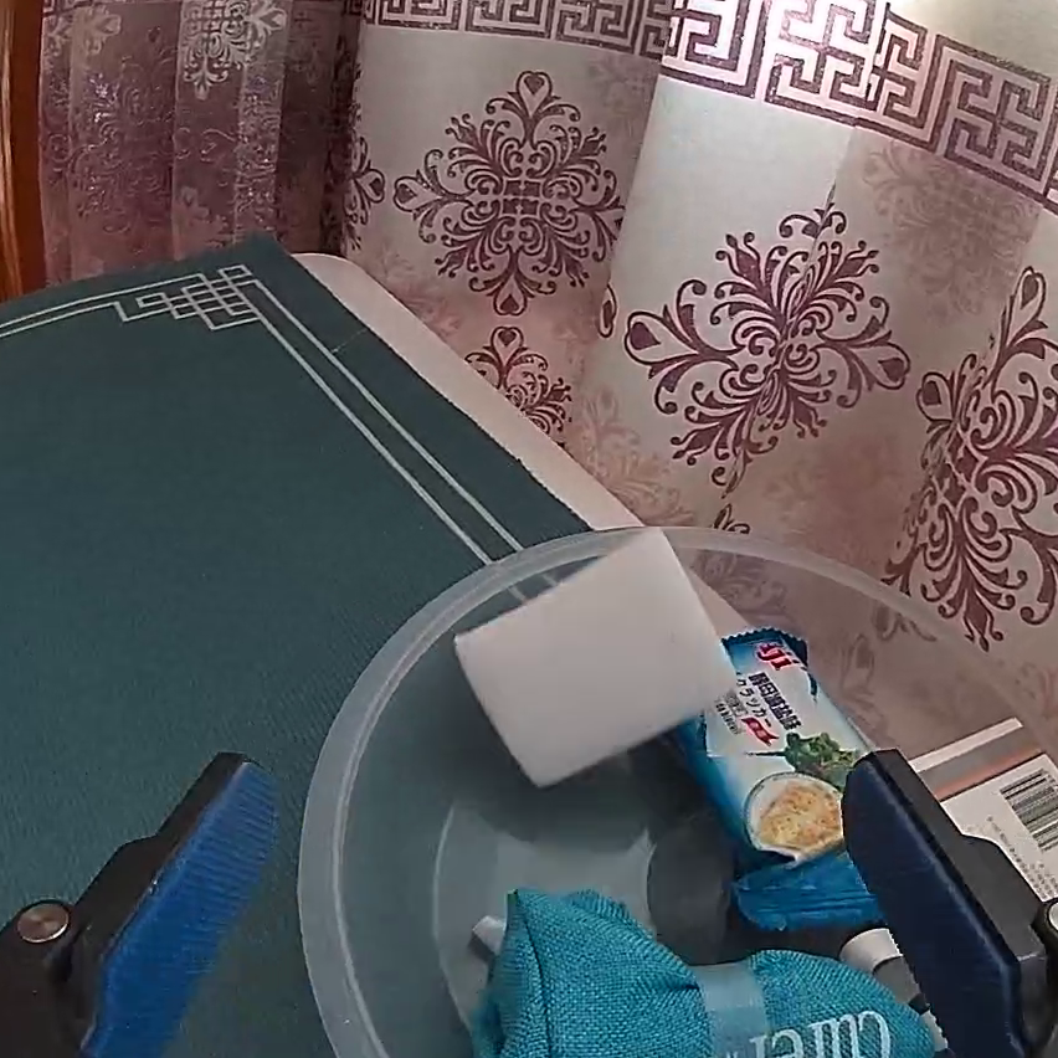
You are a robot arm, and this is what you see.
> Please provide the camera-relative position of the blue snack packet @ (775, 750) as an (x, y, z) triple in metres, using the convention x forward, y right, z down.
(0.181, 0.053, 0.052)
